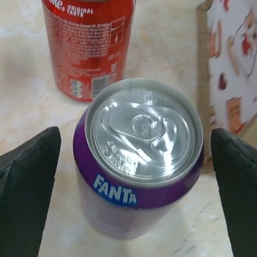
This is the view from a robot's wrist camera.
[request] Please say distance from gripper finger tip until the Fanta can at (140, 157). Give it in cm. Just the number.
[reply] 3.2
